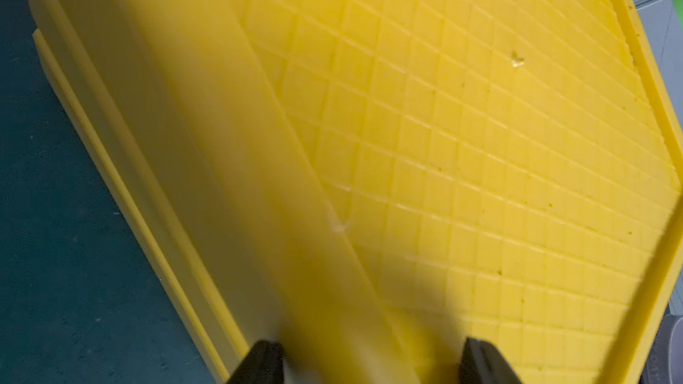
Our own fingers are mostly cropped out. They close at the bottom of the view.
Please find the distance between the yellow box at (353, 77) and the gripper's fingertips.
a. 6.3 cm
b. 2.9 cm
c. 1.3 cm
a. 6.3 cm

